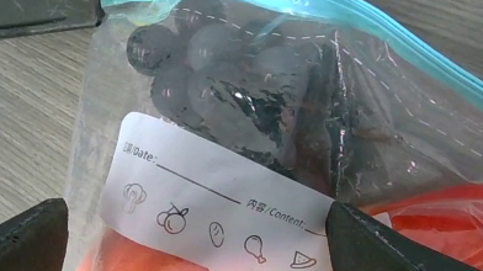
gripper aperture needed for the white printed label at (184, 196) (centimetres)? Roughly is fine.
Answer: 3 centimetres
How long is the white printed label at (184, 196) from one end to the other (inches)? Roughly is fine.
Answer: 3 inches
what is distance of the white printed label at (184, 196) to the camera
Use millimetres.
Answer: 134 millimetres
